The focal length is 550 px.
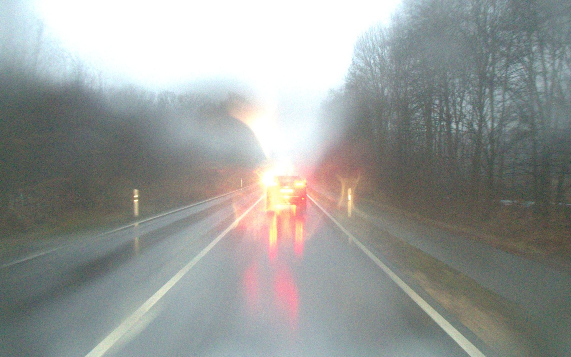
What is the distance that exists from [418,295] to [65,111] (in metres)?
28.6

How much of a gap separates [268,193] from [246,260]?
13.0 metres

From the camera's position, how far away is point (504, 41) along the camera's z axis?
55.5 feet

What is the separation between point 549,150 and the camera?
21584 mm

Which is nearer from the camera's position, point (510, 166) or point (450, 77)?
point (510, 166)

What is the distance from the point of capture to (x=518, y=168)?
76.4 feet

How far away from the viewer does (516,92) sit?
69.9 feet

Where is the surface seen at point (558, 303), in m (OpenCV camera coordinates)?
(3.72, 1.62, 7.38)

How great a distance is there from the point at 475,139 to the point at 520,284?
24317 mm

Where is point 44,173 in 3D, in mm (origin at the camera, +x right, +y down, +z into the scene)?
(-14936, -279, 34422)

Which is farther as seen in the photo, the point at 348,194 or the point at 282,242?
the point at 282,242

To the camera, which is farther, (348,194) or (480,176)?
(480,176)

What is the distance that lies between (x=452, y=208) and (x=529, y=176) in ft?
38.5

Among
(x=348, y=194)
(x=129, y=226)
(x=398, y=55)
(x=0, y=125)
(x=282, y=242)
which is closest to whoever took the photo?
(x=129, y=226)

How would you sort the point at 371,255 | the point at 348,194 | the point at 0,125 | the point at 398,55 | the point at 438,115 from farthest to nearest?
the point at 398,55, the point at 438,115, the point at 0,125, the point at 348,194, the point at 371,255

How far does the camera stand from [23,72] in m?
28.2

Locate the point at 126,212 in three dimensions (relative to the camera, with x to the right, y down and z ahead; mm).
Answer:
(-6095, 1225, 21271)

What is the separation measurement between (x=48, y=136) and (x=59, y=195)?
3348mm

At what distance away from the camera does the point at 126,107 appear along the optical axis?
44755 mm

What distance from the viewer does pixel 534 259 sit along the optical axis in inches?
458

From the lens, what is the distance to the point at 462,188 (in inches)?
1291

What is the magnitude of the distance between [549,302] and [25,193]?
2971cm

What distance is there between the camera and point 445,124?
31711 mm
